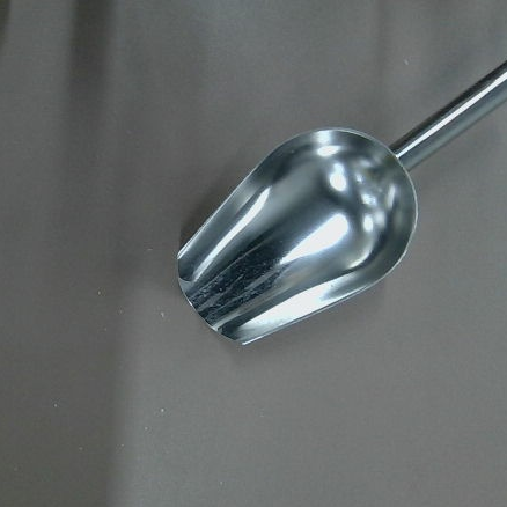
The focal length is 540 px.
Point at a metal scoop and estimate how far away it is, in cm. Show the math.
Pixel: (315, 226)
Edge pixels: (319, 130), (414, 224)
Span in the image = sqrt((414 - 319)^2 + (224 - 130)^2) = 134 px
Actual span: about 7.7 cm
Distance from the camera = focal length * actual span / span in the image = 540 * 7.7 / 134 = 31.0 cm
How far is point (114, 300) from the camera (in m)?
0.351
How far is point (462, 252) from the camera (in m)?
0.344
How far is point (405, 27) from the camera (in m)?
0.342
